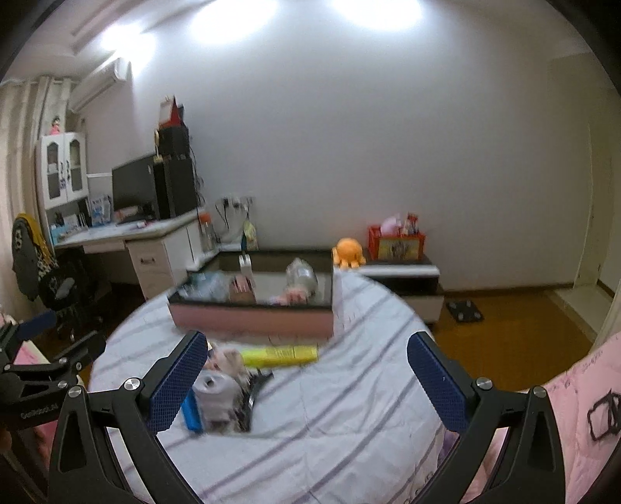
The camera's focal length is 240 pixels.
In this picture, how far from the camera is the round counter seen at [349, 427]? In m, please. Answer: 0.199
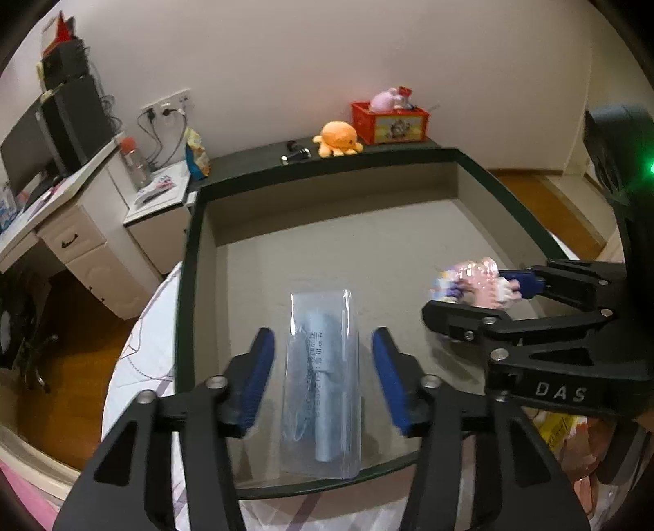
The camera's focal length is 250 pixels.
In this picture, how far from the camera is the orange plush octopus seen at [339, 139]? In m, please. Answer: 0.872
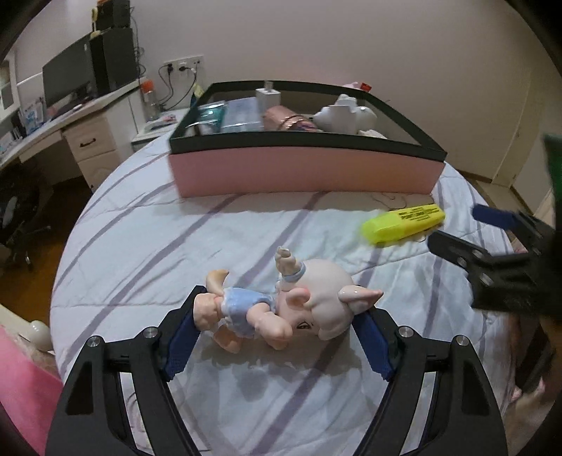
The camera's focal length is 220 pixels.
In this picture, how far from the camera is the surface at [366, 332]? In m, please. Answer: 0.083
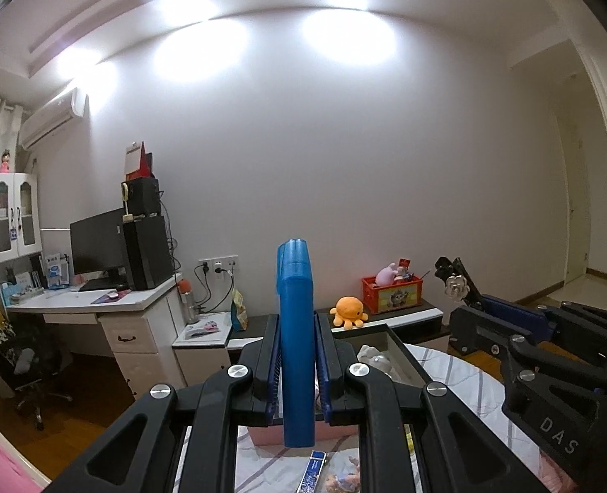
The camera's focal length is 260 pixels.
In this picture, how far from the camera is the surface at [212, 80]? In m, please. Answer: 1.282
